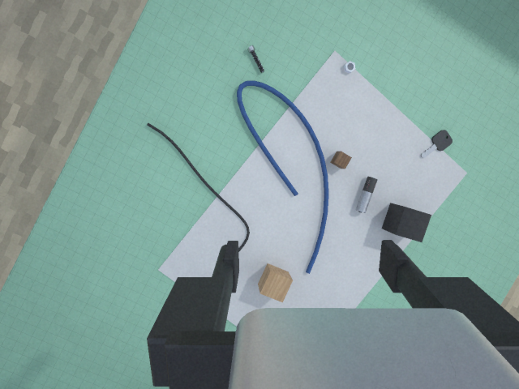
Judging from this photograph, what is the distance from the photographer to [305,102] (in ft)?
1.42

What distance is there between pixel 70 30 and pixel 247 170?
886 mm

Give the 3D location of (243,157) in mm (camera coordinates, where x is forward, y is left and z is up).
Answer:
(434, 23, 50)

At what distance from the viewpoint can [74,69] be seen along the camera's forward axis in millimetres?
968

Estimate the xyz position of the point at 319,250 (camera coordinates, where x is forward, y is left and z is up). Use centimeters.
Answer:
(45.6, -8.5, -8.1)

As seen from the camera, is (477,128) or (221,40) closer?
(221,40)

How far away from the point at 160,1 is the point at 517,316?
60.38 inches

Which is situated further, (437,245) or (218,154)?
(437,245)

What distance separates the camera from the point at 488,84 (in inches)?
17.95

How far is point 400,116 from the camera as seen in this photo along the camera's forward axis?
44.7 cm

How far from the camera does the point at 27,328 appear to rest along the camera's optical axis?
43.0cm

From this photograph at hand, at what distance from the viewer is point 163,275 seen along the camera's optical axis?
1.445 feet

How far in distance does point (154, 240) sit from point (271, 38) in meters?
0.31

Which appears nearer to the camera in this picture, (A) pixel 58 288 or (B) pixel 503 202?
(A) pixel 58 288

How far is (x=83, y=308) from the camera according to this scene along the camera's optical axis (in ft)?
1.43

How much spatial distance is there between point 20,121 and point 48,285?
0.78 m

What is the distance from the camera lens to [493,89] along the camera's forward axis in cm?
45.7
